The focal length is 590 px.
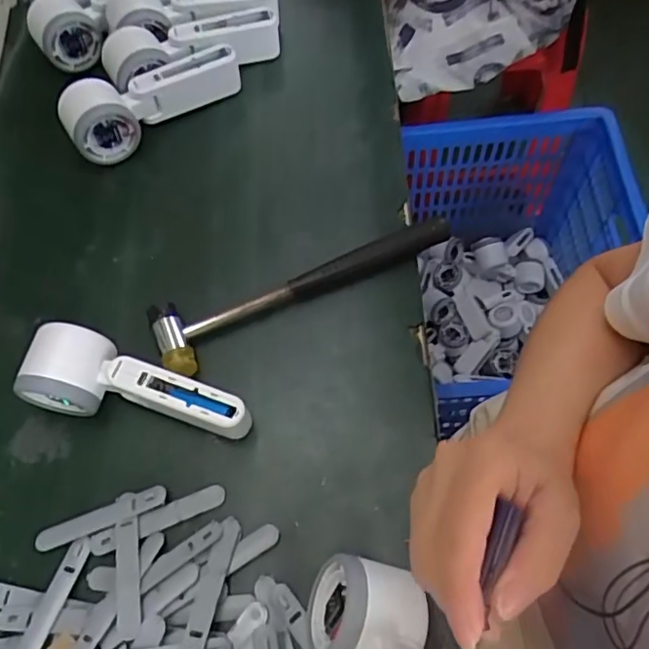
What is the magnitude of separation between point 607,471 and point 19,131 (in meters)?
0.52

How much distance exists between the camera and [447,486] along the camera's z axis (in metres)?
0.25

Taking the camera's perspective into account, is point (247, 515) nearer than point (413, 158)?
Yes

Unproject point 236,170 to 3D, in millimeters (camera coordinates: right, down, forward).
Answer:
(-84, -148, 560)

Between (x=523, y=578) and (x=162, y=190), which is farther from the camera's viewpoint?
(x=162, y=190)

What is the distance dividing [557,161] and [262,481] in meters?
0.93

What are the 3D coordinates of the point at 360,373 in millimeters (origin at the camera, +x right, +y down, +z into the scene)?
(27, 38, 450)

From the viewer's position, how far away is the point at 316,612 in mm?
351

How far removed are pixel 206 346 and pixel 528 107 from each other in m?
1.45

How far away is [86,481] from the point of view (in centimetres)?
42.5

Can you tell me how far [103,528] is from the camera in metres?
0.40

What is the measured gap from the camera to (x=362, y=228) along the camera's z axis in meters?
0.54

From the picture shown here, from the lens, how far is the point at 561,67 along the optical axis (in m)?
1.06

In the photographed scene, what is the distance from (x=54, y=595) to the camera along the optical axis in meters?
0.39

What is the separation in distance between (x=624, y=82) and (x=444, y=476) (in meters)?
1.75

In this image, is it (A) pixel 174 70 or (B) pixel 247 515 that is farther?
(A) pixel 174 70

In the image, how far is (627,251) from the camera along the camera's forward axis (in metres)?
0.42

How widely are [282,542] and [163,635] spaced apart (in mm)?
91

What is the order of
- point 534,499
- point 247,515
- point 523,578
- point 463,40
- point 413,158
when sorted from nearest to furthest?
1. point 523,578
2. point 534,499
3. point 247,515
4. point 463,40
5. point 413,158

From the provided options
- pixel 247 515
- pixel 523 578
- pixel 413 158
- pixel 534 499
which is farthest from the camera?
pixel 413 158

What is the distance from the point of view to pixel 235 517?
1.326ft

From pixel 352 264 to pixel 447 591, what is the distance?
288 millimetres

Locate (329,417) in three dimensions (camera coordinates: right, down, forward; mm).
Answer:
(4, 70, 439)
